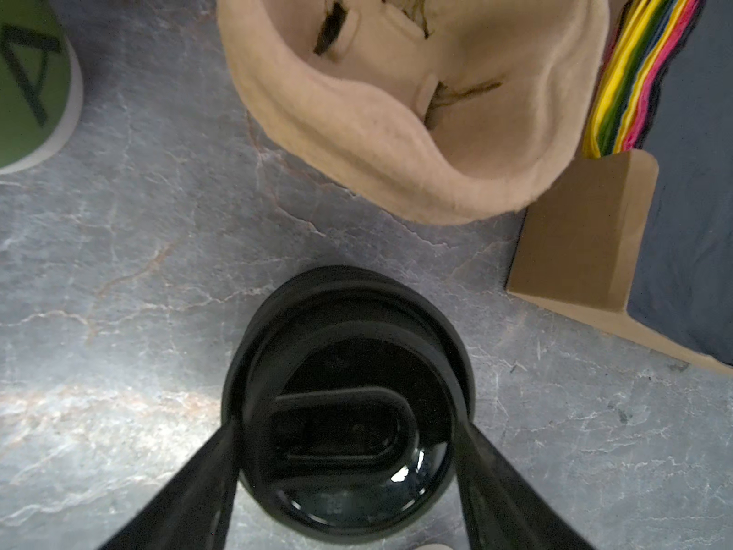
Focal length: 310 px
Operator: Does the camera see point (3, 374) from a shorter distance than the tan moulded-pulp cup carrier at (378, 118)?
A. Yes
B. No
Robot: B
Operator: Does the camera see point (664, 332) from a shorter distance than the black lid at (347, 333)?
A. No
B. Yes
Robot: A
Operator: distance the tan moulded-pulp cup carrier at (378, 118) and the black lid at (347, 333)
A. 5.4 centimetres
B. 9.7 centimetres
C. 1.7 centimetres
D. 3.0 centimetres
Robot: A
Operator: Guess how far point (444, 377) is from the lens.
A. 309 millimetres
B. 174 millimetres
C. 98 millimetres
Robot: C
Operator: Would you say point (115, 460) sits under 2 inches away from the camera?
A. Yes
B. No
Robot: B
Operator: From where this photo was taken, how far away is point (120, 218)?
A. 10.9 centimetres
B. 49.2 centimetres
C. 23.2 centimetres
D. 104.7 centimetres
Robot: A
